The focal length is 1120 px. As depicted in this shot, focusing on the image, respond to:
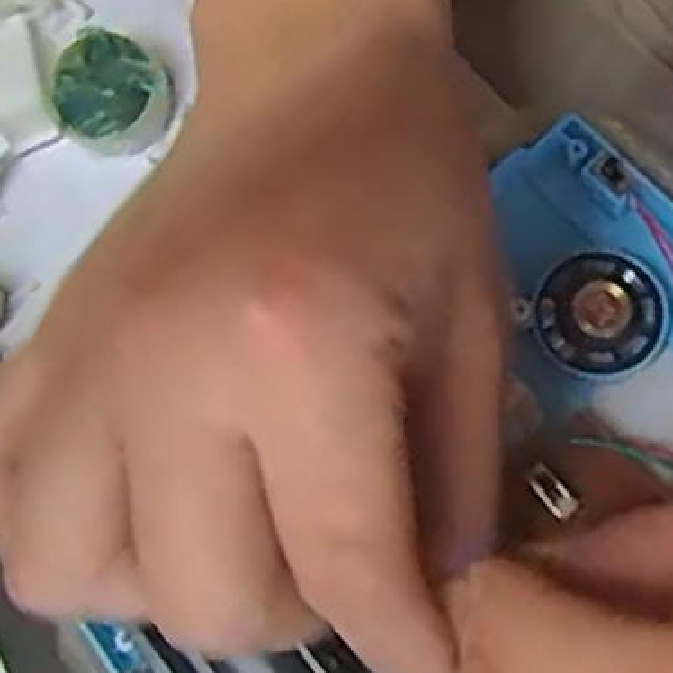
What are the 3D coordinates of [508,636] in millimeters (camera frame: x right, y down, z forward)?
(26, 44, 172)

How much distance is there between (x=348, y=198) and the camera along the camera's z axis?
182 mm

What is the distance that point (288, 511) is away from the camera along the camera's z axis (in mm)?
180

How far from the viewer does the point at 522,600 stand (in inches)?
6.85

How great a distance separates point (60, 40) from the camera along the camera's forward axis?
0.33 meters

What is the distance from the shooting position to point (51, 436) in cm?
19.9

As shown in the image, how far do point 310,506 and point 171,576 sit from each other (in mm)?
26

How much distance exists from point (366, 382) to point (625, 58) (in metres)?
0.22

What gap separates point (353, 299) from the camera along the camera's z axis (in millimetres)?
173

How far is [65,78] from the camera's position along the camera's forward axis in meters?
0.32

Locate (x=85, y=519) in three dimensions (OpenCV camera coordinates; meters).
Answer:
(-0.042, 0.030, 0.192)

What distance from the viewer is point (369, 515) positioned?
17.9 centimetres

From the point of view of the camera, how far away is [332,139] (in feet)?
0.63

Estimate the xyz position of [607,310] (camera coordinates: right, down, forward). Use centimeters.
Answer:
(6.1, -0.6, 25.3)

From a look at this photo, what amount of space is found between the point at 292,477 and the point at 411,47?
3.40 inches
